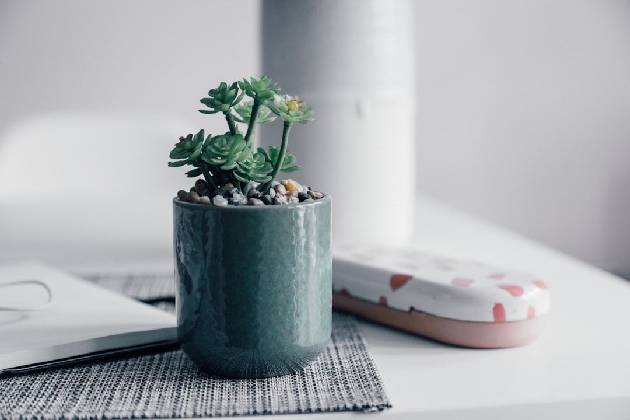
Prompt: What depth would a depth sensor at the camera report for the terrazzo pattern case located at (440, 296), in centimeters?
Response: ~52.2 cm

Prompt: How much distance separates the camera from the plant stem located at (280, 155), in centimeters?
Response: ~47.7 cm

Prompt: Now find how far the pink bottom of case located at (446, 325) is from the succulent plant located at (237, 144). In centimeters, please.
Response: ~15.4 cm

Prompt: Camera distance of the succulent plant located at (237, 144), in centimeters?
Response: ~46.2 cm

Prompt: How long would a straight line from the teal ceramic pot located at (253, 285) to the terrazzo pattern case located at (440, 296) be, in centimeters?
Response: ~11.3 cm

Prompt: In terms of depth, which comes first from the camera: the teal ceramic pot or point (283, 11)?
Response: the teal ceramic pot

Prompt: Need to know how much deeper point (339, 148) is than point (314, 269). In centimeters, please.
Response: ~20.8 cm

Prompt: Could you tell me how far apart point (314, 269) and the plant stem located at (280, 155) really are, in centimeters?
Response: ~5.8 cm

